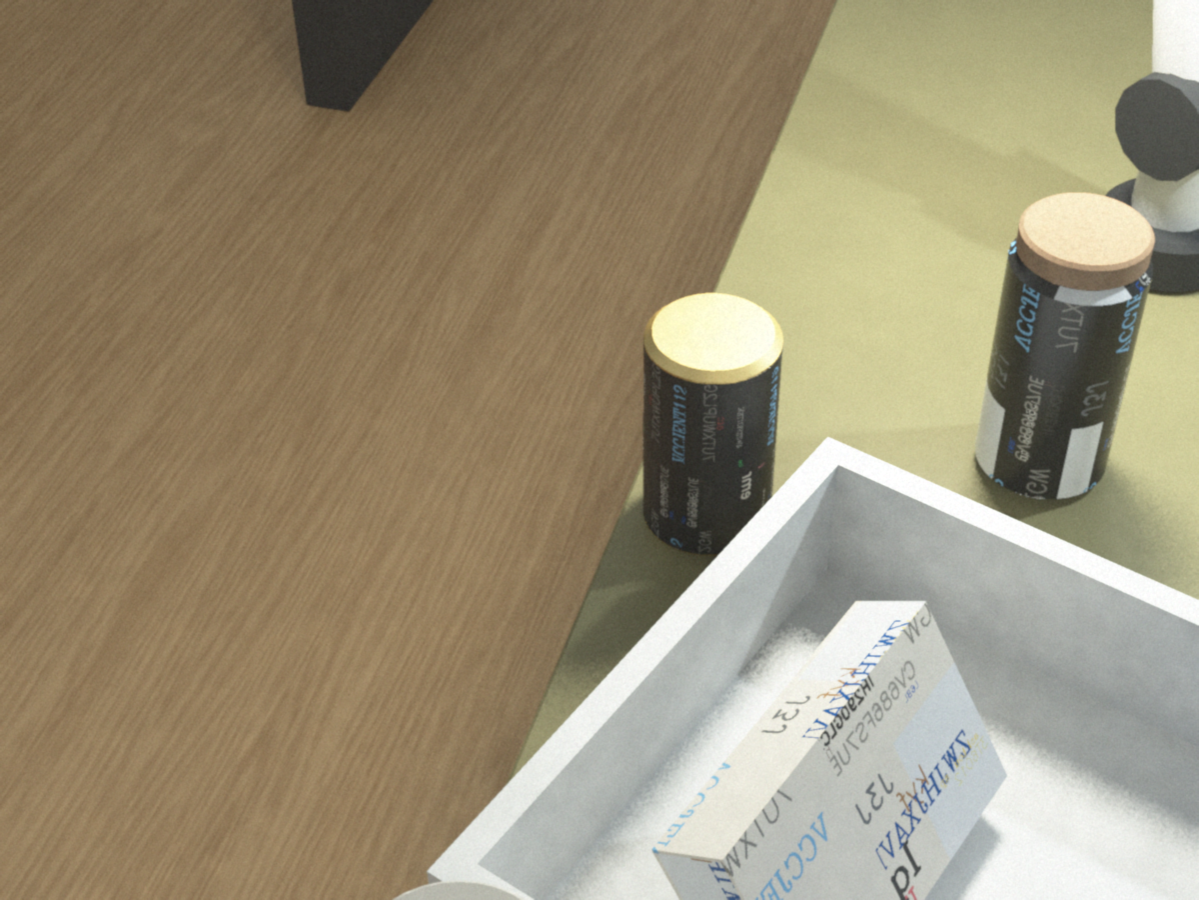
The camera sees the box at column 844, row 775 at a depth of 69.9 cm.
Between the box at column 844, row 775 and the can at column 708, row 419, the distance is 20.3 cm.
Measured in 3D, the distance from point column 1175, row 179 to the jar at column 1063, row 344 is 20.9 cm.
